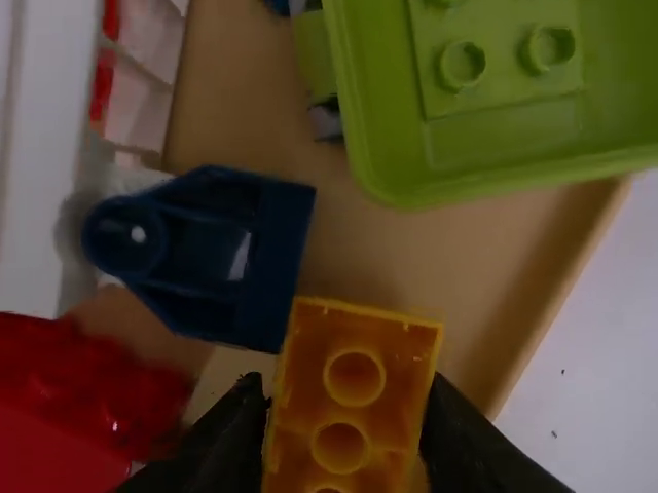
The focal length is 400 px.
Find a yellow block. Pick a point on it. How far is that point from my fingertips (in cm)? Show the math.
Where the fingertips would meet: pixel (339, 395), depth ~ 9.5 cm
Yellow block: pixel (391, 431), depth ~ 8.3 cm
Ahead = object depth - fingertip depth = 8.3 - 9.5 = -1.2 cm
Right of the fingertips ~ 1.1 cm
Down from the fingertips ~ 0.3 cm
Total distance = sqrt(ahead**2 + right**2 + down**2) = sqrt((-1.2)**2 + 1.1**2 + 0.3**2) = 1.7 cm
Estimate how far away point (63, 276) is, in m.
0.066
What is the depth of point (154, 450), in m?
0.091
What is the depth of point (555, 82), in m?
0.071
